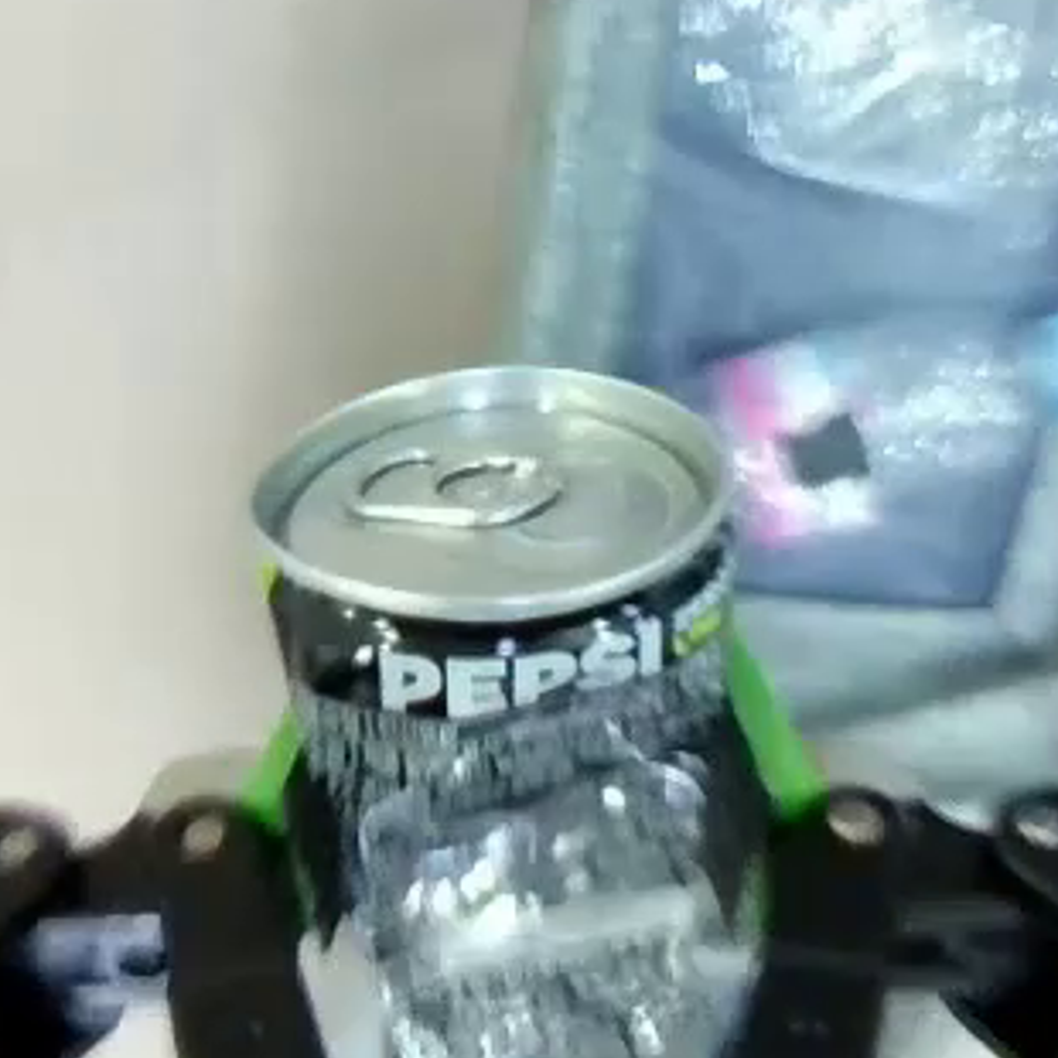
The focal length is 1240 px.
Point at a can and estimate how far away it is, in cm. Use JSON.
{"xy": [503, 561], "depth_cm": 11.6}
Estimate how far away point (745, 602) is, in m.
0.399
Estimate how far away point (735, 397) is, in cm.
34.4
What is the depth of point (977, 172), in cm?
31.7
